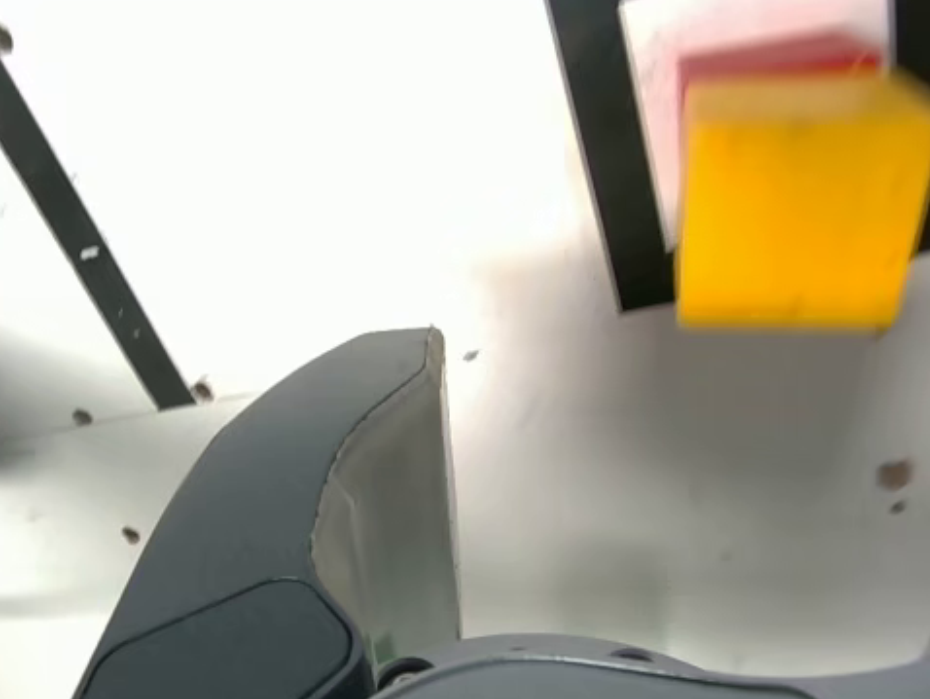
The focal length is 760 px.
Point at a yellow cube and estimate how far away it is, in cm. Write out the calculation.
Location: (810, 170)
Edge pixels: (685, 200), (927, 200)
Size in pixels = 927 − 685 = 242 px
Real size ≈ 4.0 cm
Distance from the camera = focal length × real size / size in pixels = 760 × 4.0 / 242 = 12.6 cm
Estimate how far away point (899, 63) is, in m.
0.189
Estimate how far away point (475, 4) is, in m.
0.204
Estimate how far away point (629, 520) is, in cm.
28.9
